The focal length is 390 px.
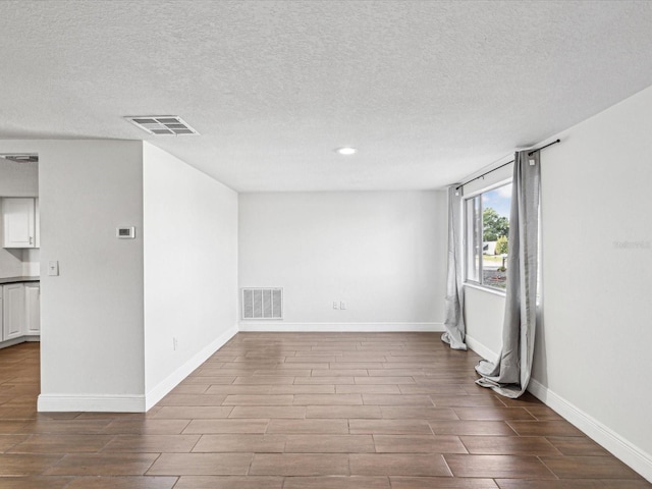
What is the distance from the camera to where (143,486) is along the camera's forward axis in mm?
2271

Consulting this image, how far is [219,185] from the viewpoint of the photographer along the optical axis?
5.46 meters

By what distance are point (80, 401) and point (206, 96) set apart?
277cm

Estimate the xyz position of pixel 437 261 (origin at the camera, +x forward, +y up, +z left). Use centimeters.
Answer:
(632, -27, -180)

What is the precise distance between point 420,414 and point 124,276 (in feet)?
8.94

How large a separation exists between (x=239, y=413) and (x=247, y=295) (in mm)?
3284

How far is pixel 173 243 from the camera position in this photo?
392cm

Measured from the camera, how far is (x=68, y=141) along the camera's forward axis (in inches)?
131

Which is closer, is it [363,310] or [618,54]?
[618,54]

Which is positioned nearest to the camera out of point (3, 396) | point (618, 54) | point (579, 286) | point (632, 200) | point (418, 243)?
point (618, 54)

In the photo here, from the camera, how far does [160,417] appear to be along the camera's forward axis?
320 centimetres

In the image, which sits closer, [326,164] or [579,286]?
[579,286]

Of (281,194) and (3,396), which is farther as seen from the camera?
(281,194)

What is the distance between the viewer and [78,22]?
156 centimetres

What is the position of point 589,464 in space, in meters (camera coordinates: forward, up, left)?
(2.46, -1.38, -1.66)

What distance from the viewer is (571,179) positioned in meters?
3.08

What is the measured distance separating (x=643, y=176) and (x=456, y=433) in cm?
210

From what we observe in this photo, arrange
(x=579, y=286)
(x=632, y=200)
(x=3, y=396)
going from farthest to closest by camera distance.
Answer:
1. (x=3, y=396)
2. (x=579, y=286)
3. (x=632, y=200)

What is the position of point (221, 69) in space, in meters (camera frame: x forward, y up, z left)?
(1.99, 0.89, 0.53)

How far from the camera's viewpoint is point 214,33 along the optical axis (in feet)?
5.40

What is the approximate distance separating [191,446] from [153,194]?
6.90 ft

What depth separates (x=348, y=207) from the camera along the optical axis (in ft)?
20.9

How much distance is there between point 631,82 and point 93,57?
2.82 m
